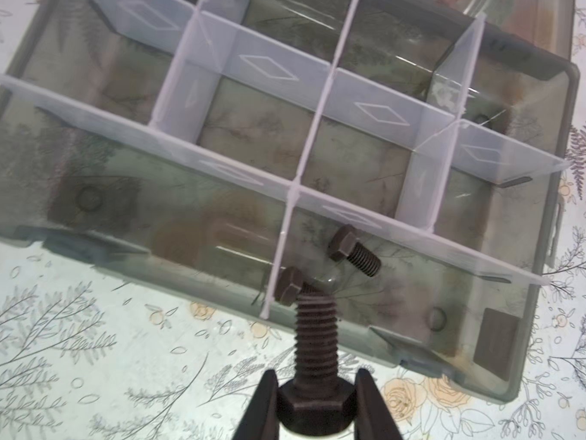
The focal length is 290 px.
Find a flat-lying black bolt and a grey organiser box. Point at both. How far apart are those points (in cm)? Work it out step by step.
Flat-lying black bolt: at (344, 247), depth: about 17.9 cm
Grey organiser box: at (217, 114), depth: about 20.0 cm
Difference in the image plane: about 12.0 cm
Depth difference = 20.0 - 17.9 = 2.1 cm
Distance = sqrt(difference in the image plane^2 + depth difference^2) = sqrt(12.0^2 + 2.1^2) = 12.2 cm
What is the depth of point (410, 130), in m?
0.189
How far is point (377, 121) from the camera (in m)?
0.193
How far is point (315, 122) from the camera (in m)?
0.149
